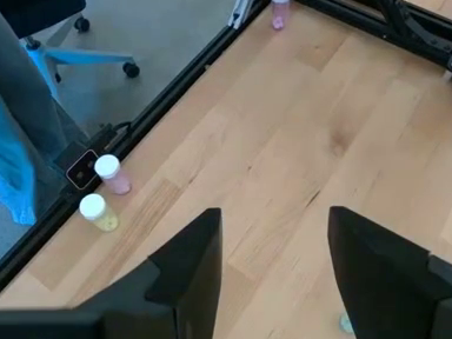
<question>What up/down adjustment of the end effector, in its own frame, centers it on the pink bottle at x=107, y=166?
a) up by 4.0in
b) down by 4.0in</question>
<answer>b</answer>
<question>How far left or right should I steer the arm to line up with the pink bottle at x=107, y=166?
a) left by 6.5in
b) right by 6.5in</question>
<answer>a</answer>
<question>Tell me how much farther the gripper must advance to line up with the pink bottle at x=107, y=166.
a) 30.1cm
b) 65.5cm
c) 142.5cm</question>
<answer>a</answer>
